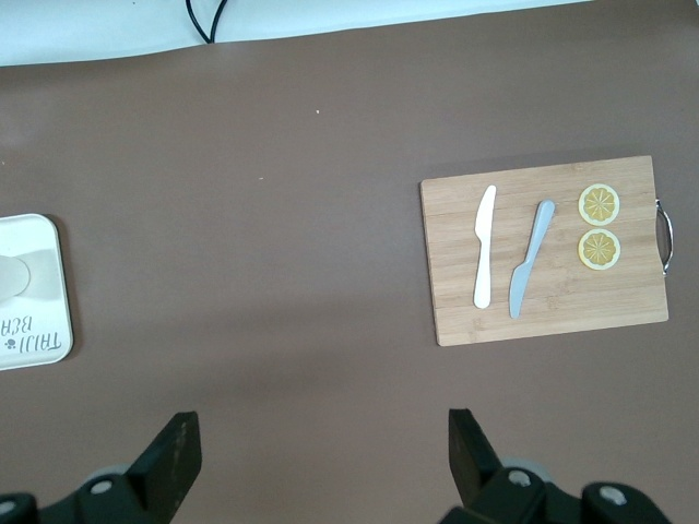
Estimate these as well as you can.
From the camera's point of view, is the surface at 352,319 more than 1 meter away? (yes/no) No.
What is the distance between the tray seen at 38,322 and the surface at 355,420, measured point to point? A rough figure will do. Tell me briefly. They're about 0.49 meters apart.
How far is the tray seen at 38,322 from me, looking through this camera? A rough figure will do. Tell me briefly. 0.62 meters.
